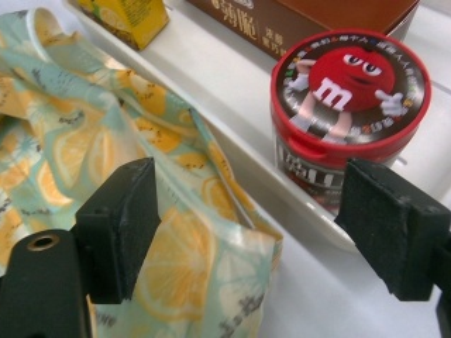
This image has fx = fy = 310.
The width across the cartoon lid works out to 2.4 inches.
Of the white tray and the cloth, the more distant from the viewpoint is the white tray.
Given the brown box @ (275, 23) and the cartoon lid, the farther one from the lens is the brown box.
